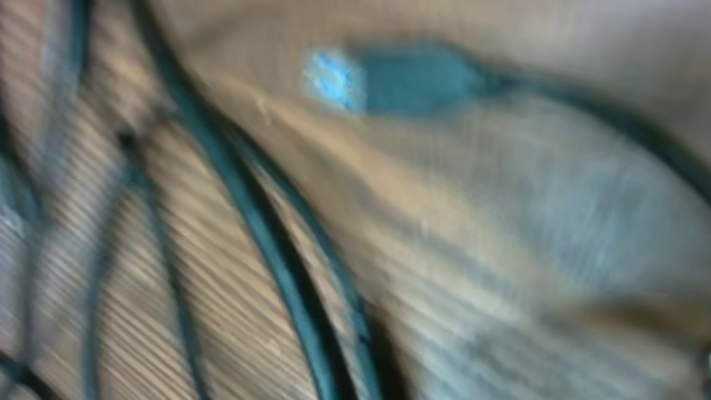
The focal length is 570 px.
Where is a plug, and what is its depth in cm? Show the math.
Position in the image: (411, 79)
Edges: (403, 42), (403, 117)
Size in the image = 117 - 42 = 75 px
True size ≈ 1.7 cm
Distance from the camera = focal length * true size / size in the image = 570 * 1.7 / 75 = 12.9 cm
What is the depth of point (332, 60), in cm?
13.9
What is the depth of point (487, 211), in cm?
12.6
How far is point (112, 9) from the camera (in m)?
0.17
